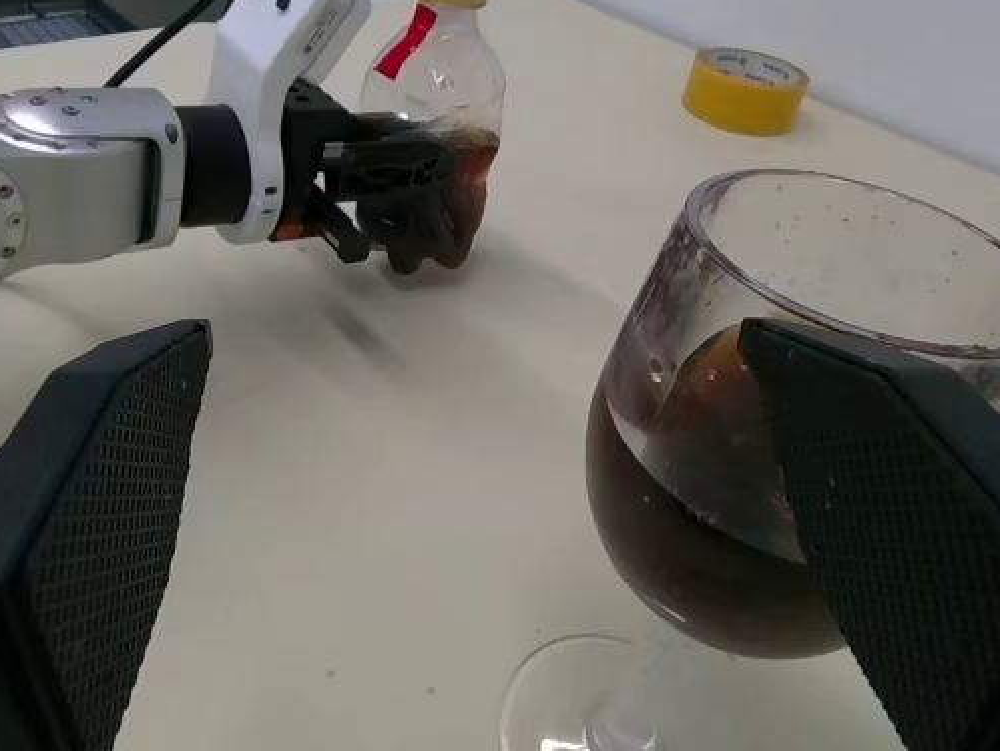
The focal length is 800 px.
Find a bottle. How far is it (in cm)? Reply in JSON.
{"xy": [434, 77], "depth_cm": 36.6}
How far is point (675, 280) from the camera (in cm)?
14.0
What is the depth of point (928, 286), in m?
0.150
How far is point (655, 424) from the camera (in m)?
0.148
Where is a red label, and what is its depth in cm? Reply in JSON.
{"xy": [390, 67], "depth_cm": 37.3}
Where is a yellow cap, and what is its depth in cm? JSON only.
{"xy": [747, 93], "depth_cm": 60.6}
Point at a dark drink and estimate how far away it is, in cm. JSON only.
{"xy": [420, 223], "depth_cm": 37.6}
